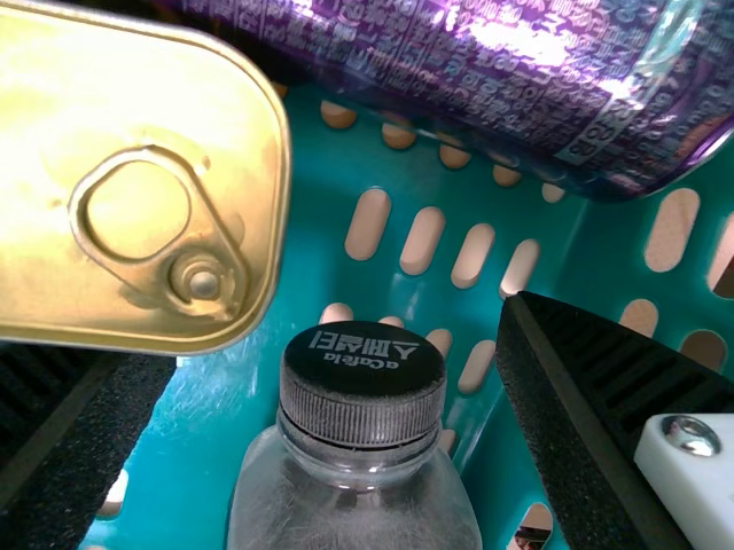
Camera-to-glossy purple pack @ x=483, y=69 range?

76 mm

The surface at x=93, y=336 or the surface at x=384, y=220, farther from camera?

The surface at x=384, y=220

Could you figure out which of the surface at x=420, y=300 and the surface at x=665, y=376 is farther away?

The surface at x=420, y=300

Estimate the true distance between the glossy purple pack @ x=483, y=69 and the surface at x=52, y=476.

95 mm

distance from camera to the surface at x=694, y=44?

75 mm

